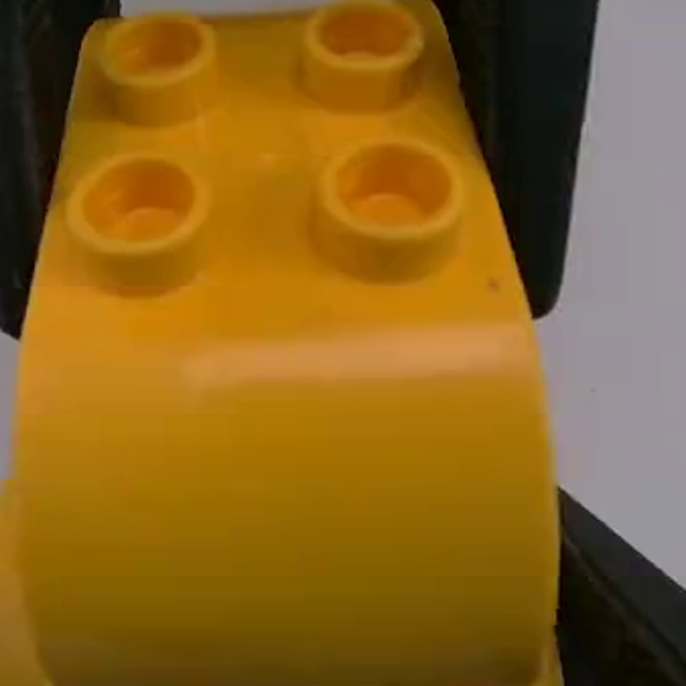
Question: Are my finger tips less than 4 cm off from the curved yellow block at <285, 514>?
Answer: no

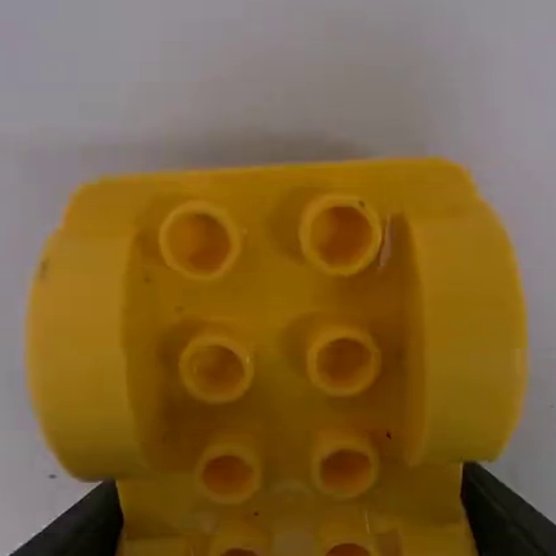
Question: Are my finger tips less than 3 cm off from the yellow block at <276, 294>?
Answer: no

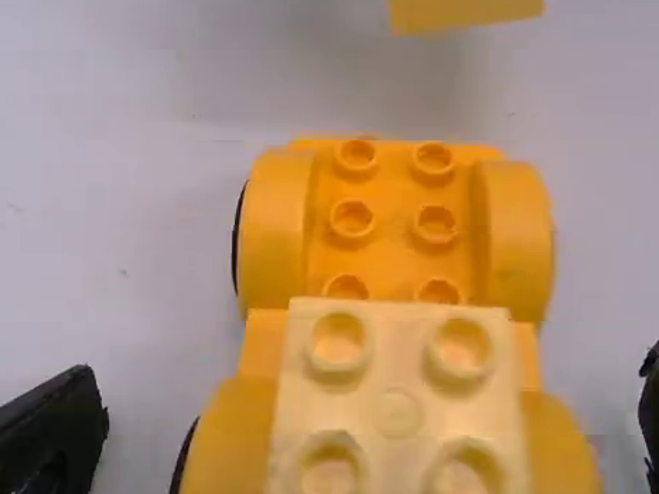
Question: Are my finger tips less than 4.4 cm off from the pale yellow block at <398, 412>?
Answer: yes

